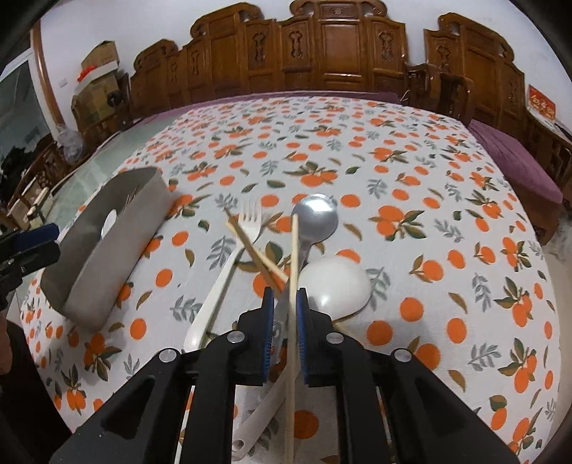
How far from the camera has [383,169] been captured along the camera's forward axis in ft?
0.832

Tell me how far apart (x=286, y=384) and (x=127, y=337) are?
150 millimetres

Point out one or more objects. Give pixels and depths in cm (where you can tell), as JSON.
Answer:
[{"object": "pale chopstick", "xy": [294, 250]}, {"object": "desk", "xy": [393, 161], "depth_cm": 26.5}, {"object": "white fork", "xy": [229, 264], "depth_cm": 18.2}]

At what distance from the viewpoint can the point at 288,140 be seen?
33.0 centimetres

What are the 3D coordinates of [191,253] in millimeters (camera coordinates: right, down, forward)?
(-92, 12, 205)

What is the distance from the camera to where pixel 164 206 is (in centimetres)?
24.0

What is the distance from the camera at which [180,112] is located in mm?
1125

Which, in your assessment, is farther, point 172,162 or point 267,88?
point 267,88

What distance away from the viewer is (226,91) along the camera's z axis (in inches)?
43.98

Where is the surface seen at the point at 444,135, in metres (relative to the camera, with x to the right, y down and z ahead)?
(0.324, -0.214, 0.321)

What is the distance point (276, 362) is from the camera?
131 mm

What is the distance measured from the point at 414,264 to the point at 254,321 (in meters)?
0.146

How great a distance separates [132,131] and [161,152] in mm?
562

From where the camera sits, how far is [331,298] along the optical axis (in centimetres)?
14.3

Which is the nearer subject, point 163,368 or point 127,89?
point 163,368

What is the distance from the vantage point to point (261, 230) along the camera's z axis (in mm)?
211

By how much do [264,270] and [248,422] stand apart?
119 mm

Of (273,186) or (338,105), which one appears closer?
(273,186)
